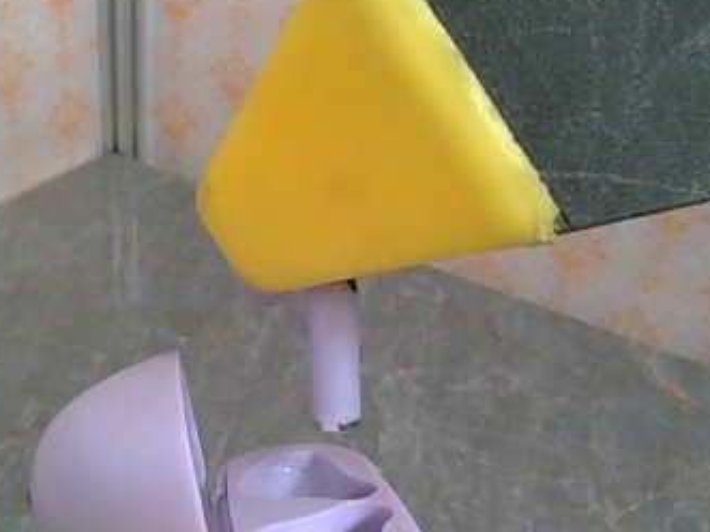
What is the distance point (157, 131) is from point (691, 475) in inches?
24.42

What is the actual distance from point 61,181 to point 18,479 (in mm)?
389

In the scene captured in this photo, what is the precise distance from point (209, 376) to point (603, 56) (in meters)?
0.532

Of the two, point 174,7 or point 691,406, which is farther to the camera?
point 174,7

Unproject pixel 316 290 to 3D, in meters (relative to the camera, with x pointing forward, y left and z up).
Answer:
(0.105, 0.005, -0.003)

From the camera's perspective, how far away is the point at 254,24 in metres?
0.800

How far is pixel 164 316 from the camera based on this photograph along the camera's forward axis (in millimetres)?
641

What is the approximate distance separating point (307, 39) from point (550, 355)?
613mm

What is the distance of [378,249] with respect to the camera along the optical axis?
8.9cm

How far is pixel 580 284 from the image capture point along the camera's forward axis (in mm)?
765

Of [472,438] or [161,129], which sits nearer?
[472,438]

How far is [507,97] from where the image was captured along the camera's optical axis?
79 millimetres

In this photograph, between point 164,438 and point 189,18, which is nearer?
point 164,438

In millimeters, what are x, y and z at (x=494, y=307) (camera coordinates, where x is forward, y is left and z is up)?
(714, -117, -36)

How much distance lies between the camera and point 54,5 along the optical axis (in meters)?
0.779

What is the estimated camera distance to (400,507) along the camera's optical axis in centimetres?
9.0

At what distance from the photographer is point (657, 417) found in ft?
2.025
